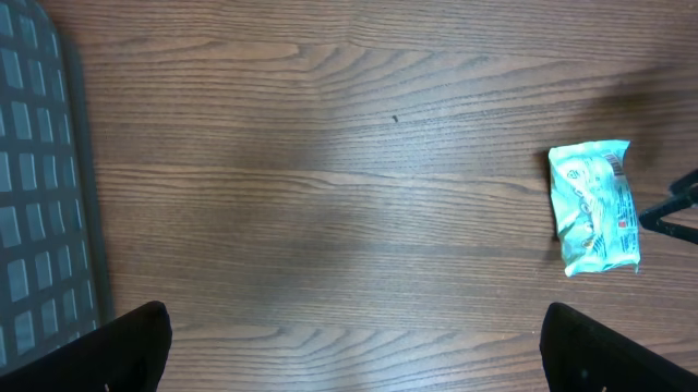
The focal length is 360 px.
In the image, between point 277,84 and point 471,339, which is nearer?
point 277,84

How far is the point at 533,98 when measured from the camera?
13.83 inches

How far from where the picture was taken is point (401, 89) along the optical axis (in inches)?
13.69

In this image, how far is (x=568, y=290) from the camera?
36.7 centimetres

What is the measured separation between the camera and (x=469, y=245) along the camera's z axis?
36.1cm

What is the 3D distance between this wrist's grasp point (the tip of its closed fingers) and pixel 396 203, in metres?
0.27

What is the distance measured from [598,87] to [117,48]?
1.561 feet

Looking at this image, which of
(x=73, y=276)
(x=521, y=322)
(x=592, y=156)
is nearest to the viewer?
(x=73, y=276)

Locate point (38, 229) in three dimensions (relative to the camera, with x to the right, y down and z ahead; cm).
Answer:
(-24.1, 2.5, 27.1)

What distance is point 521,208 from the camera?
35.9 centimetres

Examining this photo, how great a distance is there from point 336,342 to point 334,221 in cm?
12.6

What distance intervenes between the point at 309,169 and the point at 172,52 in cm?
17.3

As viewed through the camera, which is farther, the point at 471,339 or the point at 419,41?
the point at 471,339

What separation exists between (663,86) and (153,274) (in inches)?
21.63

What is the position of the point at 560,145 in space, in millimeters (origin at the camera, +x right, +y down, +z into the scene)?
(211, -53, 355)

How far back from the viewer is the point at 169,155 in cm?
34.8

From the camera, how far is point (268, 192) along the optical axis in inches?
13.88

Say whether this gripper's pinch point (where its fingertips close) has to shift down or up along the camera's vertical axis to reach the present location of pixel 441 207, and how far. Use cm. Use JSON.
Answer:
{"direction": "up", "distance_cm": 2.3}

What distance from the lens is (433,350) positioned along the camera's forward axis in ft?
1.21

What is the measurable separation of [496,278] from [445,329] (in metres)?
0.07

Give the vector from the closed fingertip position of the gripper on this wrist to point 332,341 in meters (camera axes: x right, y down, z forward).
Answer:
(-0.018, 0.115, 0.270)

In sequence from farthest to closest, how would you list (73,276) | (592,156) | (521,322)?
(521,322) → (592,156) → (73,276)

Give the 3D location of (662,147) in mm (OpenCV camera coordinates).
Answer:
(318, -51, 358)

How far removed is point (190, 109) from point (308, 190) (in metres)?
0.14

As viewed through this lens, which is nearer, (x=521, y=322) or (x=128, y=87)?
(x=128, y=87)

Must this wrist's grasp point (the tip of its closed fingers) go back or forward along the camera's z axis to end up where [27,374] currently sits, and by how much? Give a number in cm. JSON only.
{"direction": "back", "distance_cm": 3.4}

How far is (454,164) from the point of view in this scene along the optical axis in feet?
1.16
